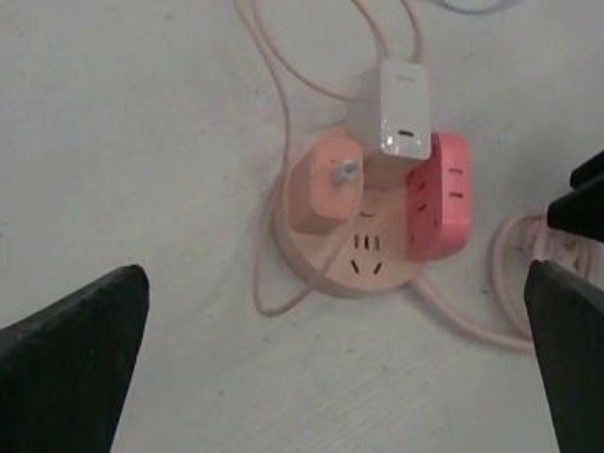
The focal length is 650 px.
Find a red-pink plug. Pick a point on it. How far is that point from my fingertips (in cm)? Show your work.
Where the fingertips would meet: at (337, 272), depth ≈ 14.8 cm
Red-pink plug: at (438, 184), depth ≈ 33.7 cm
Ahead = object depth − fingertip depth = 33.7 − 14.8 = 18.9 cm
Right of the fingertips ≈ 4.2 cm
Down from the fingertips ≈ -1.5 cm
Total distance = √(ahead² + right² + down²) = √(18.9² + 4.2² + (-1.5)²) = 19.4 cm
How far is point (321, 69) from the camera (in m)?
0.427
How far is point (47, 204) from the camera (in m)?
0.340
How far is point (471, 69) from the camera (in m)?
0.473
